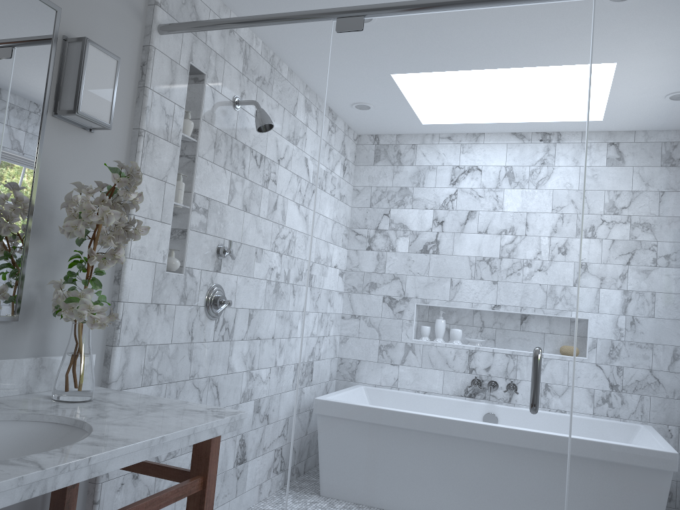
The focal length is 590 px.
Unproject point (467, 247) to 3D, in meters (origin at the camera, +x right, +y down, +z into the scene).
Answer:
(1.34, -0.08, 6.20)

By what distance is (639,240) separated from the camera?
19.3 feet

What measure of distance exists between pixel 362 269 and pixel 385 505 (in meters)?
2.55

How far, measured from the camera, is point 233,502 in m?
4.59

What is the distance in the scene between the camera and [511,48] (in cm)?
594

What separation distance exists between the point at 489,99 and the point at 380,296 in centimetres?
262

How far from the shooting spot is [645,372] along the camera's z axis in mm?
5328

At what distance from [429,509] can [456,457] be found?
429mm

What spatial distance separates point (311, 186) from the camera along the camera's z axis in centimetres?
634

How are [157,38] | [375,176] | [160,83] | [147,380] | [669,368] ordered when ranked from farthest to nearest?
[375,176] > [160,83] > [669,368] > [147,380] > [157,38]

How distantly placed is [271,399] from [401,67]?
3.70 metres

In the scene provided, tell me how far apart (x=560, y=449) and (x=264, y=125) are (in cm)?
397

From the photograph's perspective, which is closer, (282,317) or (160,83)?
(282,317)

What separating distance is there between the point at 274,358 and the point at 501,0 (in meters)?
3.98

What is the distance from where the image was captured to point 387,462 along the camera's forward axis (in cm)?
469

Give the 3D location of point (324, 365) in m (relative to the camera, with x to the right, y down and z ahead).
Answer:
(-0.15, 1.09, 5.79)

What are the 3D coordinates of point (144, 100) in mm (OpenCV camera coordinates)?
(-735, -580, 2212)

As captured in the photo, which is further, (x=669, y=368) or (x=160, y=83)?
(x=160, y=83)

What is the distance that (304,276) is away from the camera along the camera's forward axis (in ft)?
19.2

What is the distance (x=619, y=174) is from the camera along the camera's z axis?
6.22 meters

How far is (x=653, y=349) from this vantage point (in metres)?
5.41

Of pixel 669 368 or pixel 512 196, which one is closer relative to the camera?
pixel 669 368

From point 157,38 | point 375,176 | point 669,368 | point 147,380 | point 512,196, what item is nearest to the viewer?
point 157,38
